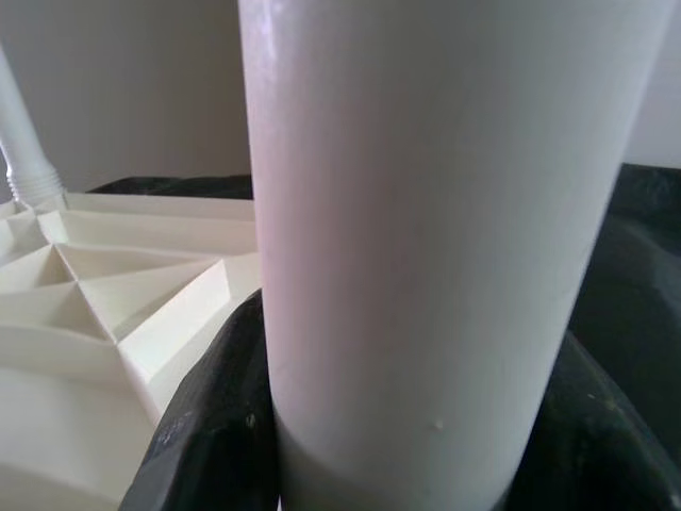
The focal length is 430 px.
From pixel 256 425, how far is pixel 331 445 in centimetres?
1.1

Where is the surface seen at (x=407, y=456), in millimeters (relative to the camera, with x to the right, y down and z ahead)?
(8, 26, 53)

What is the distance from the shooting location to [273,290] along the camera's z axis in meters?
0.056

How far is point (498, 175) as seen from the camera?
4.6cm

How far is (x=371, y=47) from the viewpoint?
4.3 cm

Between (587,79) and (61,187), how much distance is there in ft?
1.735

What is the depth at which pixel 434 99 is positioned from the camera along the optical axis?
0.143 ft

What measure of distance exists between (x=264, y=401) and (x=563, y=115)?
0.168 feet

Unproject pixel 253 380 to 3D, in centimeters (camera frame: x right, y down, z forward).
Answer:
(-1.2, 1.9, 6.1)

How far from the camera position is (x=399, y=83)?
44 millimetres

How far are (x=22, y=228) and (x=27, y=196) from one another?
3.3 centimetres

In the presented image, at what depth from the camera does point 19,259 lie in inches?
14.25

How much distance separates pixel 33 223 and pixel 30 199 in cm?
2.5

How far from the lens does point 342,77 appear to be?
46 mm

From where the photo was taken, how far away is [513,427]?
0.055 metres

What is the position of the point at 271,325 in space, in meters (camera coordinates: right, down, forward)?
(-0.009, 0.010, 0.058)

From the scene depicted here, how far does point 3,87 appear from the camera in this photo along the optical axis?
1.362 ft

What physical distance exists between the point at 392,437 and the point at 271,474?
0.068 feet
